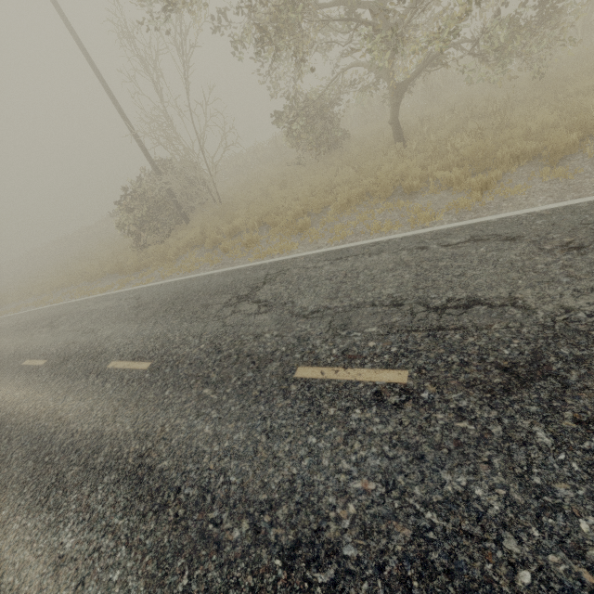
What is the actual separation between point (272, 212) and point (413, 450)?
9.92 meters

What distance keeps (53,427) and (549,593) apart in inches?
290

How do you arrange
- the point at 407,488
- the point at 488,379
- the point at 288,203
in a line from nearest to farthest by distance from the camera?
the point at 407,488 → the point at 488,379 → the point at 288,203

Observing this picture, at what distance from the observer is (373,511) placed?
100 inches

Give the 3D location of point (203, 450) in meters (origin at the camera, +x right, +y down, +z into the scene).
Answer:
(-1.19, 1.96, 3.79)

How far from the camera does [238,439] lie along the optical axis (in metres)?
3.71

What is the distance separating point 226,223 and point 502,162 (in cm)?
1023

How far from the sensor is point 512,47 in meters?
8.72

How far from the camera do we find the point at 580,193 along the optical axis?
5074 millimetres

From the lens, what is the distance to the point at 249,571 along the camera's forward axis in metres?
2.61

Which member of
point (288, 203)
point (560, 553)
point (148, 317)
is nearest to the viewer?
point (560, 553)

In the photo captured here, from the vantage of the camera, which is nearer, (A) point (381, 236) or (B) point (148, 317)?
(A) point (381, 236)

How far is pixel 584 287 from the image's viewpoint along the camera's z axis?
11.1 feet

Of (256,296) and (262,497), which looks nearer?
(262,497)

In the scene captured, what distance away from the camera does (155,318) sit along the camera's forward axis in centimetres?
776

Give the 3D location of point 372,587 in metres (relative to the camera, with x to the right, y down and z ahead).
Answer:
(0.56, 2.16, 2.20)

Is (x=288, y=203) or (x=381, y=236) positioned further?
(x=288, y=203)

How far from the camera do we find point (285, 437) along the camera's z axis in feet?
11.3

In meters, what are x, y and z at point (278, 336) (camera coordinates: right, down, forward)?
(-0.30, 0.66, 4.99)

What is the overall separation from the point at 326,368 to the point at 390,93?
35.4ft

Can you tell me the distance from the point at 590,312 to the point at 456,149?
23.1 ft

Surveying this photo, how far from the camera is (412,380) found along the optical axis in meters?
3.33

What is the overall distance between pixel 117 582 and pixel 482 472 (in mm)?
3692
